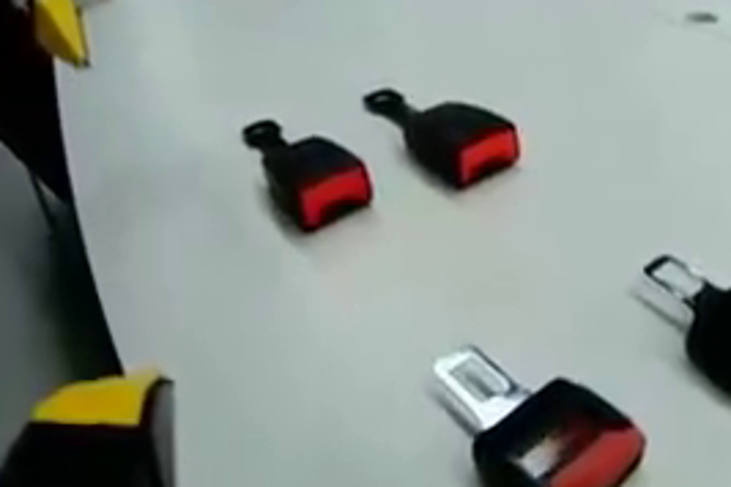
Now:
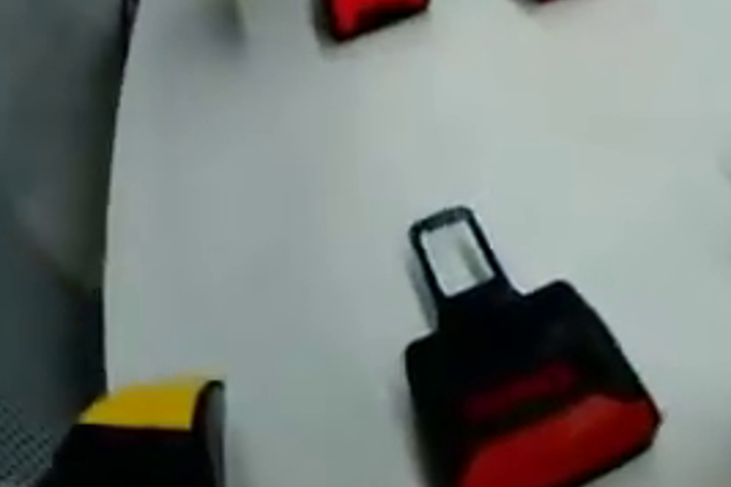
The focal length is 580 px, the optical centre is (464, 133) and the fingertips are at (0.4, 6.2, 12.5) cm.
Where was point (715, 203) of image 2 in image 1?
[627, 315]
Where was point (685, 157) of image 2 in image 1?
[594, 288]
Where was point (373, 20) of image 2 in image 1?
[331, 214]
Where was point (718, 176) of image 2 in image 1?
[625, 298]
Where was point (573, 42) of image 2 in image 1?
[491, 217]
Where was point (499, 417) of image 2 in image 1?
[556, 457]
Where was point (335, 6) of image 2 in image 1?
[302, 206]
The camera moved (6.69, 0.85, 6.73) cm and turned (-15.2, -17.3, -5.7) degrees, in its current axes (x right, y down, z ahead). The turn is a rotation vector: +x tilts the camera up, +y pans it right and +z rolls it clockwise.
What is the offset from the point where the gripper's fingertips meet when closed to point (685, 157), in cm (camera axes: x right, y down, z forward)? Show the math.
In image 1: (594, 288)
Lens distortion: small
Corrected for the turn = (594, 288) rotated by (15.2, 17.3, 5.7) degrees = (778, 161)
Parallax in x = 778 − 685 = 93 px
Pixels from centre = 778 − 464 = 314 px
Depth = (focal length × move right − pixels from centre × move ahead) / parallax = (580 × 6.69 − 314 × 6.73) / 93 = (3880.2 − 2113.22) / 93 = 1766.98 / 93 = 19.0 cm
Right of the camera ≈ 7.6 cm
Down from the camera ≈ 0.8 cm
From the fingertips = (right, down, depth) − fingertips = (7.6, 0.8, 19.0) − (0.4, 6.2, 12.5) = (7.2, -5.4, 6.5) cm
Between the fingers? no
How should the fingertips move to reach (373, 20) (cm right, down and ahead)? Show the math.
In image 1: (331, 214)
Lens distortion: small
Corrected for the turn = (331, 214) rotated by (15.2, 17.3, 5.7) degrees = (510, 54)
Parallax in x = 510 − 373 = 137 px
Pixels from centre = 510 − 464 = 46 px
Depth = (focal length × move right − pixels from centre × move ahead) / parallax = (580 × 6.69 − 46 × 6.73) / 137 = (3880.2 − 309.58) / 137 = 3570.62 / 137 = 26.1 cm
Right of the camera ≈ -4.2 cm
Down from the camera ≈ -5.2 cm
From the fingertips = (right, down, depth) − fingertips = (-4.2, -5.2, 26.1) − (0.4, 6.2, 12.5) = (-4.6, -11.4, 13.6) cm
Between the fingers? no
